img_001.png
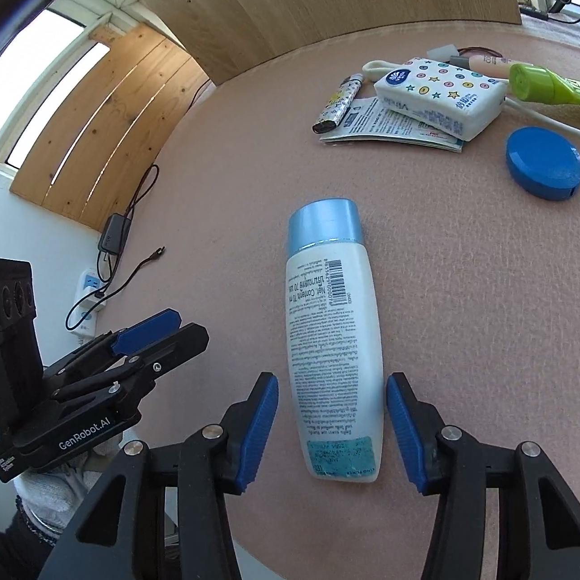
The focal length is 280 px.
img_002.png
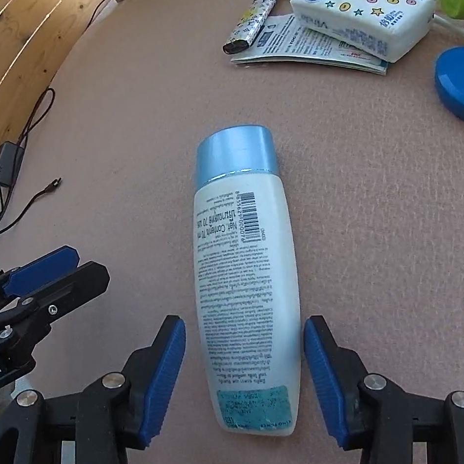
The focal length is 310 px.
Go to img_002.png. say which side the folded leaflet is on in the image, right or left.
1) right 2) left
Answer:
1) right
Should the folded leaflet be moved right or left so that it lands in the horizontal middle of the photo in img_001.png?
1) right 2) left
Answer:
2) left
